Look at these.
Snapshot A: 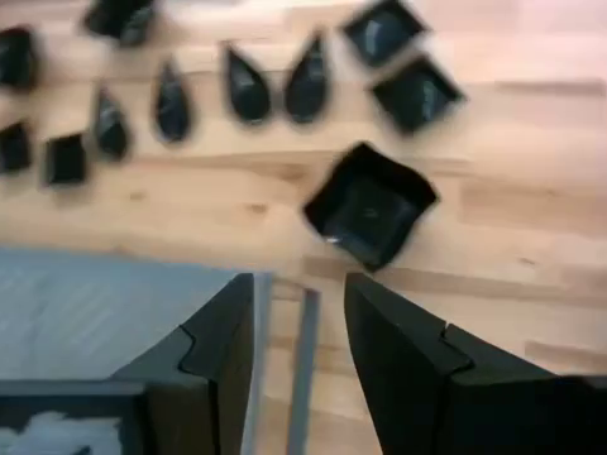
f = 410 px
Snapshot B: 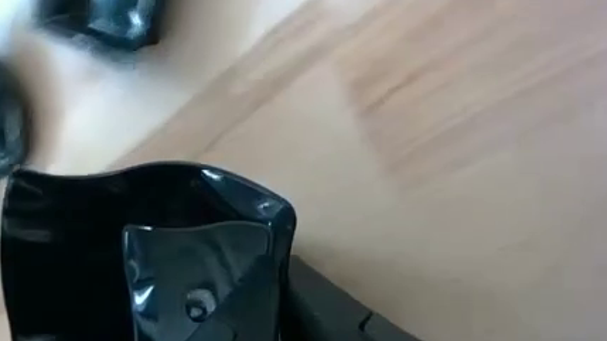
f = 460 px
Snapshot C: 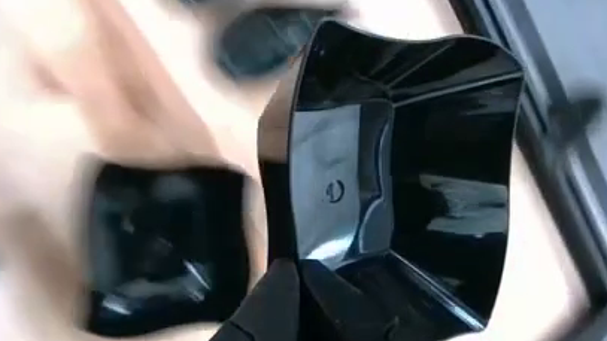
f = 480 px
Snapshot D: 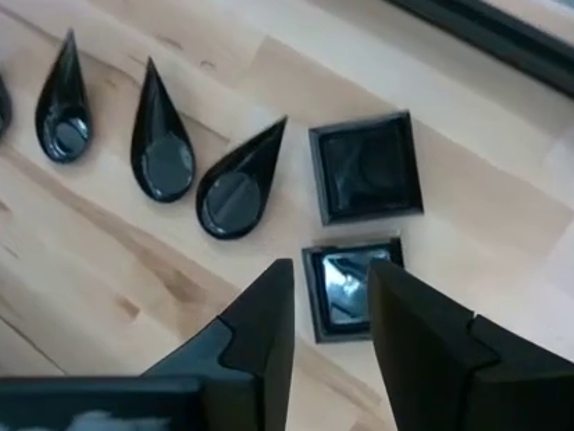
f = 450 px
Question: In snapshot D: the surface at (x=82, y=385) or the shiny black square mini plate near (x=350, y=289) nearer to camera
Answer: Looks like the surface at (x=82, y=385).

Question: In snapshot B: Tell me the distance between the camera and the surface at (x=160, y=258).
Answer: About 118 mm.

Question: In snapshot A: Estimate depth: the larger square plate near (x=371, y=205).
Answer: The camera is 379 mm from the larger square plate near (x=371, y=205).

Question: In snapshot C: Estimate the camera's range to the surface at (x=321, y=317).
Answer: The depth is 83 mm.

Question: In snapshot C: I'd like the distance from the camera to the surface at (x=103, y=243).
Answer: 254 mm or so.

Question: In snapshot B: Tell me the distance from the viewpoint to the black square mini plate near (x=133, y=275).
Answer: 119 mm.

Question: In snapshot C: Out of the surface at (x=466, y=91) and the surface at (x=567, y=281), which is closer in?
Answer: The surface at (x=466, y=91) is nearer.

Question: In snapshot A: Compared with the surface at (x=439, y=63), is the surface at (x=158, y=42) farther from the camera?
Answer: Yep

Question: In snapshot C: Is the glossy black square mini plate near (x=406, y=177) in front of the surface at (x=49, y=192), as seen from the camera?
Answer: Yep

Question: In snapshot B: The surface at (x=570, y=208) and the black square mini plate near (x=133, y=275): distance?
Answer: Somewhere around 102 mm.

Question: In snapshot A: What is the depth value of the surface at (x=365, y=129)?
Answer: 393 mm.

